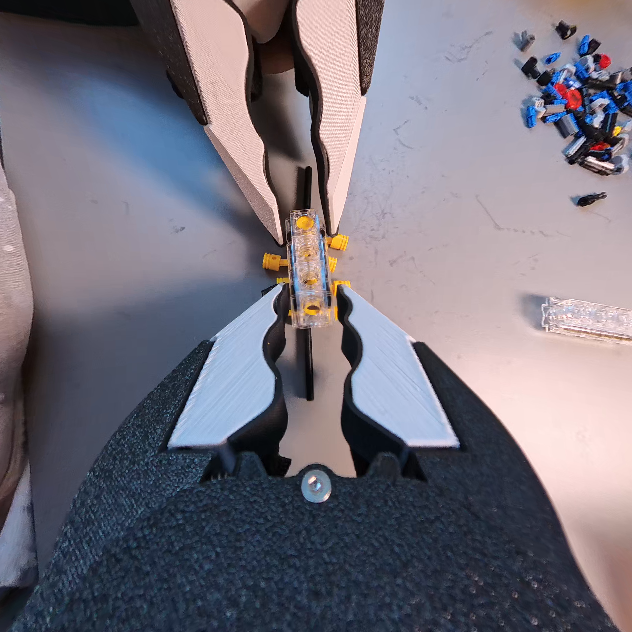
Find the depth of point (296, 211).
5.9 in

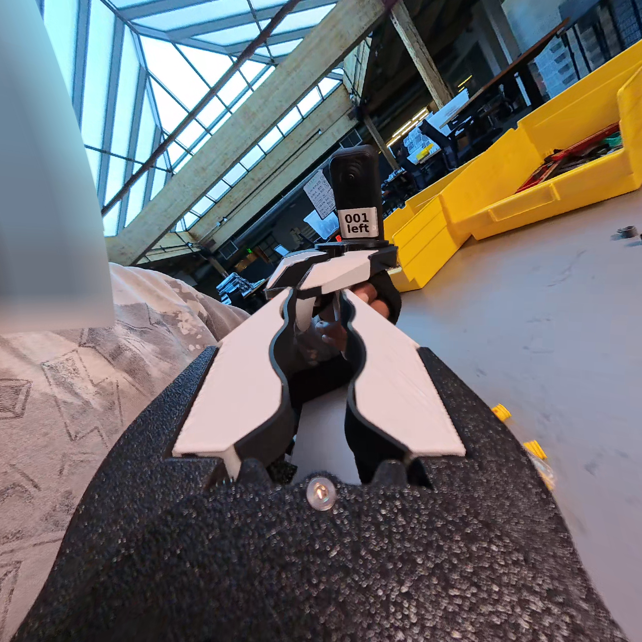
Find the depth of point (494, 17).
169.9 in

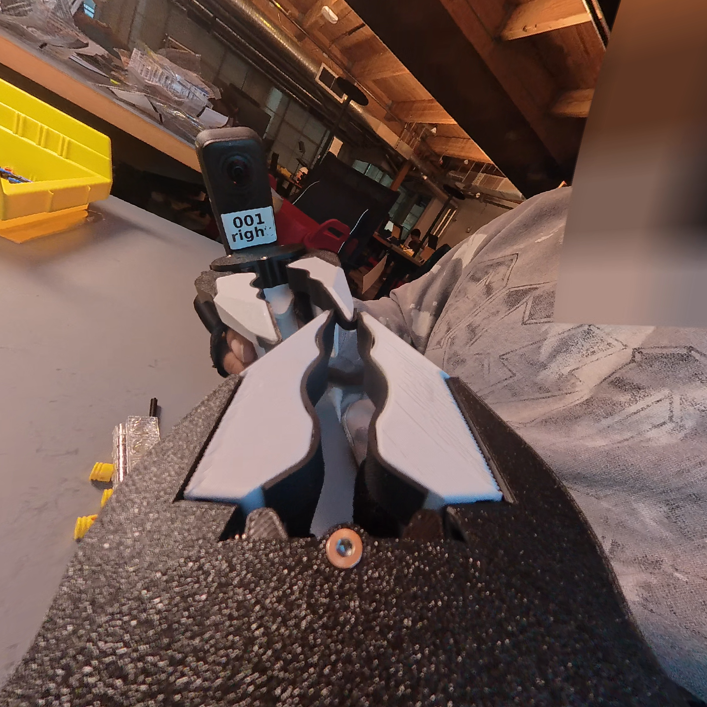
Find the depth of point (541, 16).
115.7 in

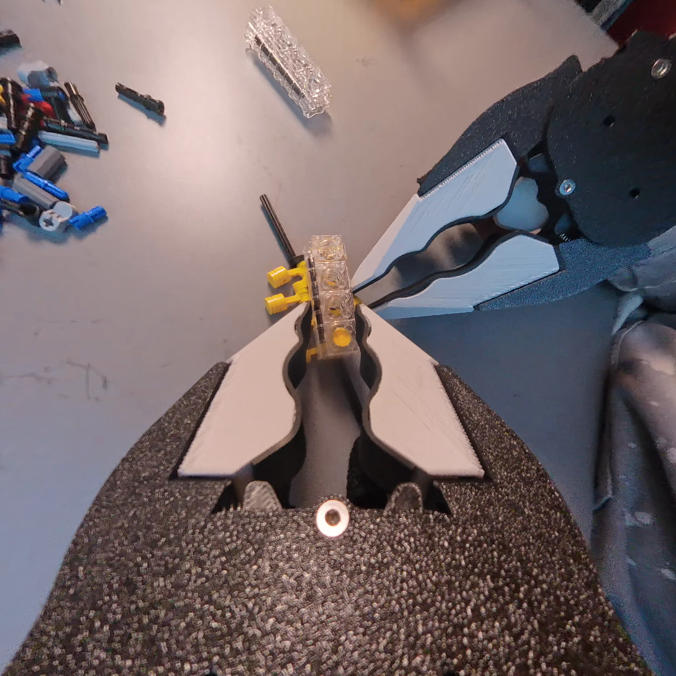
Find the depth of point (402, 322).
7.5 in

